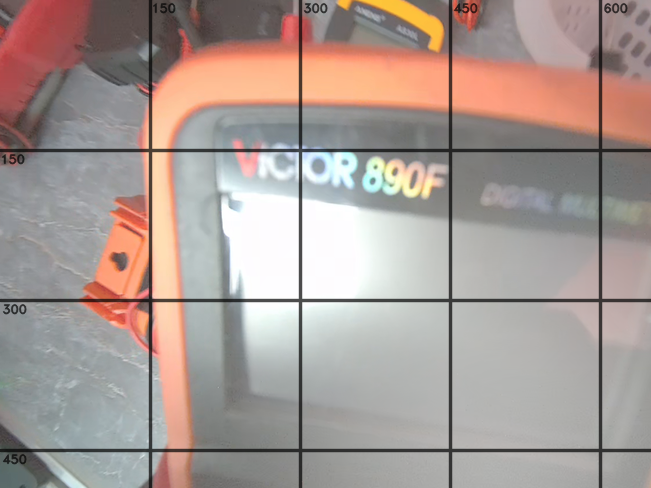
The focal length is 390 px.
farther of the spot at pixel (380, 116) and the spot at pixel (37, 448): spot at pixel (37, 448)
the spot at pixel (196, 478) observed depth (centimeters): 6.6
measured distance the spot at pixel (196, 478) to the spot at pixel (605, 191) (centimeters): 7.2
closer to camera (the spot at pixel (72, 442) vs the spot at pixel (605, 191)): spot at pixel (605, 191)
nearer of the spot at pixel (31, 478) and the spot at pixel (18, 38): spot at pixel (18, 38)
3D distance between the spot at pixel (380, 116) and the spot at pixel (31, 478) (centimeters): 41.8
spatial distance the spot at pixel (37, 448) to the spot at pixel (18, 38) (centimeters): 28.8
